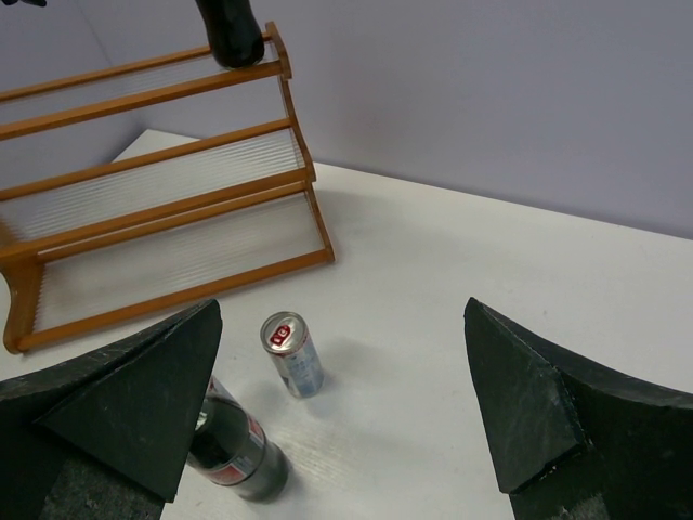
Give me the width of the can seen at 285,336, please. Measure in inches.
1.8 inches.

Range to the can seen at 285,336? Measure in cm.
46.2 centimeters.

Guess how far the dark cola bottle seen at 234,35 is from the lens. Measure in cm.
48.3 centimeters.

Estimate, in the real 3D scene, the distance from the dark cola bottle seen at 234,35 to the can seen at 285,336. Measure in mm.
346 millimeters.

